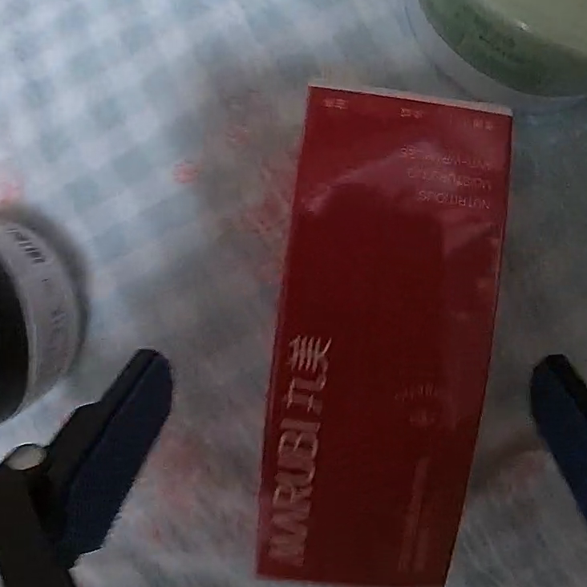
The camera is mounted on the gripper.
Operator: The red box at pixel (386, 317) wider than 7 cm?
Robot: no
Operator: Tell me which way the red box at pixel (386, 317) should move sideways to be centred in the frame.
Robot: left
